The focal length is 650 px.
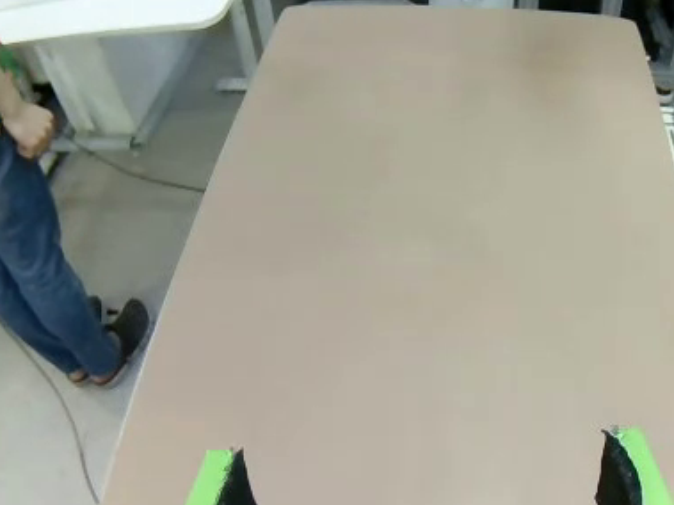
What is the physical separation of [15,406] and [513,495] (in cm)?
163.0

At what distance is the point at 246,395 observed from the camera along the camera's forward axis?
635 millimetres

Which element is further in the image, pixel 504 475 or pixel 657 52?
pixel 657 52

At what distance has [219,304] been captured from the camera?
708mm

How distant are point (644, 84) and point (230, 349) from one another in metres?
0.70

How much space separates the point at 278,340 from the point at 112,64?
183.0cm

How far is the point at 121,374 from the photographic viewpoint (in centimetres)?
174.0

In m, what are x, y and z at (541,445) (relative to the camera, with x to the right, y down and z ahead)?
(0.189, 0.180, 0.562)

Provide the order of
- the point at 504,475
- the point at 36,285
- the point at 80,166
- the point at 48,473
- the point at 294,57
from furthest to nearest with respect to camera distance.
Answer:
the point at 80,166
the point at 48,473
the point at 36,285
the point at 294,57
the point at 504,475

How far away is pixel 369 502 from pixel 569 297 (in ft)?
0.99

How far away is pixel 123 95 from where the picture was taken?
2.23 m

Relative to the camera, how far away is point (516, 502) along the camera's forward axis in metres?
0.53

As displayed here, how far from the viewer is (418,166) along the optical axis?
803 mm

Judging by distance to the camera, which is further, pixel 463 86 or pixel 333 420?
pixel 463 86

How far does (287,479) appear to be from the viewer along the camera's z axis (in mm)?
574

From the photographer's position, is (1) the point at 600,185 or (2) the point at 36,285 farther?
(2) the point at 36,285

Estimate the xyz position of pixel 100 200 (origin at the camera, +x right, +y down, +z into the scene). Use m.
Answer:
(-0.842, -0.187, 2.190)

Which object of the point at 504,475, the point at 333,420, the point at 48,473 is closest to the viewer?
the point at 504,475

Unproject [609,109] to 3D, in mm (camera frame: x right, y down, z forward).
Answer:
(378, -203, 833)

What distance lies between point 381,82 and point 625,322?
1.624ft

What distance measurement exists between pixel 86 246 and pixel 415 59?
4.908 ft

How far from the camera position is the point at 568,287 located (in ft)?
2.19

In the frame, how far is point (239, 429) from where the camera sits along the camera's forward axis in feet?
2.01
